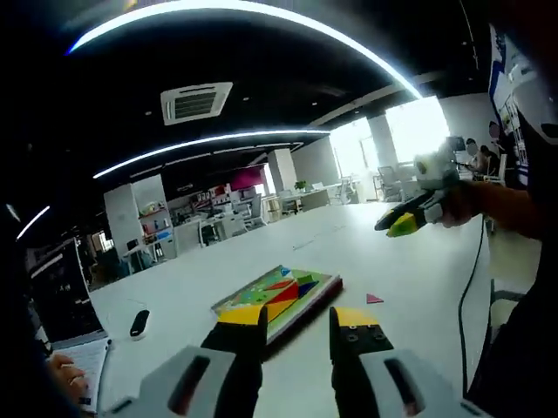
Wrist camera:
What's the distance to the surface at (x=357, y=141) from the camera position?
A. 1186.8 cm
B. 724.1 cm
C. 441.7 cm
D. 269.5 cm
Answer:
C
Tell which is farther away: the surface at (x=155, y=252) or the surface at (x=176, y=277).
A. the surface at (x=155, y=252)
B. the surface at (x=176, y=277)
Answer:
A
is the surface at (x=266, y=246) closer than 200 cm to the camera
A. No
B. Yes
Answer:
B
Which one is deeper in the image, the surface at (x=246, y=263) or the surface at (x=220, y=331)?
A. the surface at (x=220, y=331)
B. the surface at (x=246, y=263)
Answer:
B
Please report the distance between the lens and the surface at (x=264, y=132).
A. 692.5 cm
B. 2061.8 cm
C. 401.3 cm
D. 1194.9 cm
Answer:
C
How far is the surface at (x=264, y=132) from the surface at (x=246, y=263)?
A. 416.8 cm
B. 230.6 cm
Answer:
A
